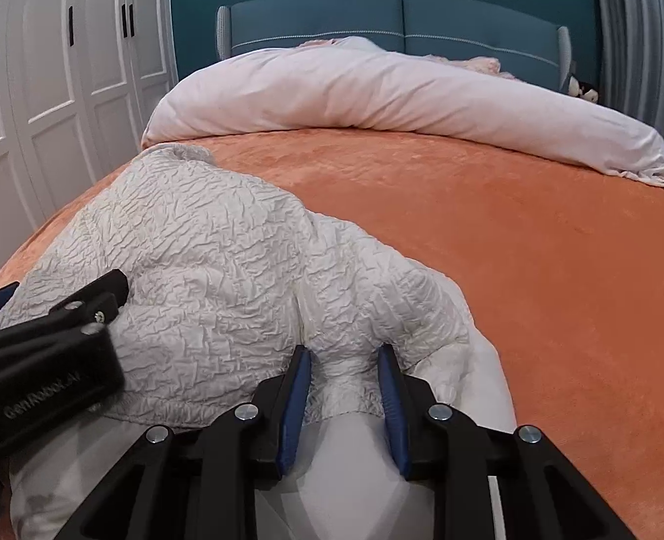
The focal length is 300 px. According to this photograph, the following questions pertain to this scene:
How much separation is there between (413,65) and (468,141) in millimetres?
222

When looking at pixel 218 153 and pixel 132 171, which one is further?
pixel 218 153

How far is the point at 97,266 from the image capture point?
12.1 cm

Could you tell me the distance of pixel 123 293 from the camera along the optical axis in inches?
4.34

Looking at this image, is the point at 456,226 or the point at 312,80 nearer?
the point at 456,226

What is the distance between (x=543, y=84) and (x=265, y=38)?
1479 mm

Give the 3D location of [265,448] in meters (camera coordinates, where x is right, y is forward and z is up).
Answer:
(-0.017, 0.067, -0.045)

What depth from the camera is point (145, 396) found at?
0.084 meters

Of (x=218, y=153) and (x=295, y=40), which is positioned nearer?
(x=218, y=153)

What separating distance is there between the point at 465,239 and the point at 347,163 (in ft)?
0.844

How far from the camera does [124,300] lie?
0.358 feet

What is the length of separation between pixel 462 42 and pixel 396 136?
110.2 cm

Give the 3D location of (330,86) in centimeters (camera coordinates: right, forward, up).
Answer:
(-0.8, 61.6, 42.9)

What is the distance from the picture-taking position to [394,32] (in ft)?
3.798

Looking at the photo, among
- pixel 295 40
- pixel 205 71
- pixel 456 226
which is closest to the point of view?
pixel 456 226

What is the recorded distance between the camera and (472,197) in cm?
35.9

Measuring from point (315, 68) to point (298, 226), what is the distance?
67.2 cm

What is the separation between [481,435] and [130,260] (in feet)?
0.497

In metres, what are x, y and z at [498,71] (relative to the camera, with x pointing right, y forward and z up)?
(0.696, 0.946, 0.859)

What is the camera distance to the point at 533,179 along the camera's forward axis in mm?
427

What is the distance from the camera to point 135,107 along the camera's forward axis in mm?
1273

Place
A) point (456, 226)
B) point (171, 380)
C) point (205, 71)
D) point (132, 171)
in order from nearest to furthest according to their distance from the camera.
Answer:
point (171, 380), point (132, 171), point (456, 226), point (205, 71)

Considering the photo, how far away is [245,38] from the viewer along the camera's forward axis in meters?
1.228
